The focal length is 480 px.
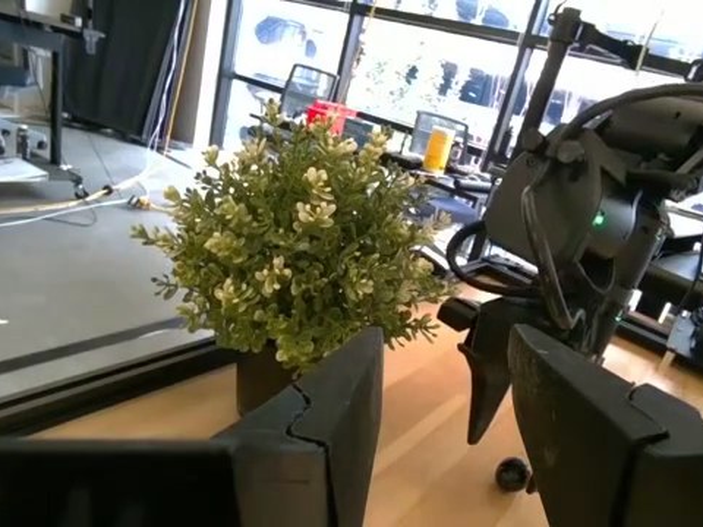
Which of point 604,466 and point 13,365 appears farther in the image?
point 13,365

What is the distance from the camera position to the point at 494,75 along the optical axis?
10.534ft

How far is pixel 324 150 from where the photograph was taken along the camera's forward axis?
267 millimetres

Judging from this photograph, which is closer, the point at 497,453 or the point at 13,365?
the point at 497,453

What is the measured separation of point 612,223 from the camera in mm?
269

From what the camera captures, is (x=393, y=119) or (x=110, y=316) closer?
(x=110, y=316)

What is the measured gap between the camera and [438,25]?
3302 millimetres

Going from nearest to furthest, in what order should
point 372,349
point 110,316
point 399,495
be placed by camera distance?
1. point 372,349
2. point 399,495
3. point 110,316

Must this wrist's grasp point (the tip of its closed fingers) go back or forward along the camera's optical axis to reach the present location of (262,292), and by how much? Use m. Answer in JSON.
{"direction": "forward", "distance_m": 0.144}

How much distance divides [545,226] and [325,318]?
139 millimetres

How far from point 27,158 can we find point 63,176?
12.14 inches

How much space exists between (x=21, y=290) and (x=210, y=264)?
2051 millimetres

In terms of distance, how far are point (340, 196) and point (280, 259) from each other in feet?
0.160

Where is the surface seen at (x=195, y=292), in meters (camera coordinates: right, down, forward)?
(-0.087, 0.016, 0.277)

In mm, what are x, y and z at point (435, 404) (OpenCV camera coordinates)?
(80, 133, 438)

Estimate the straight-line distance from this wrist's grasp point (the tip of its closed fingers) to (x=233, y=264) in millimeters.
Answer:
173

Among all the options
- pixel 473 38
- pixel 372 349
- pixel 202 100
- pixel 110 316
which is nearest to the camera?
pixel 372 349

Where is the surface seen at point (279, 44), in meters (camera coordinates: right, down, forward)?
(-0.571, -1.759, 3.887)

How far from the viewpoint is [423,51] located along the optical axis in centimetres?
337.4

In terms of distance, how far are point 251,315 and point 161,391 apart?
6.12 inches

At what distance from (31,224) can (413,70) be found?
253.7cm

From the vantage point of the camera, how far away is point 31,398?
31.8cm

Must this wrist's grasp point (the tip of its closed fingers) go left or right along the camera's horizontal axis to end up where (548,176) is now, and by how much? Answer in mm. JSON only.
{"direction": "right", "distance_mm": 100}

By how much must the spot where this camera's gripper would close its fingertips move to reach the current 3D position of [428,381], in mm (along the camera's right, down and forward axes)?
(57, 99, 367)

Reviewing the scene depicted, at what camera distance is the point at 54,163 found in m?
3.105

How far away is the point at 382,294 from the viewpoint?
0.278 m

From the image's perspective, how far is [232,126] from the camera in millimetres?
4179
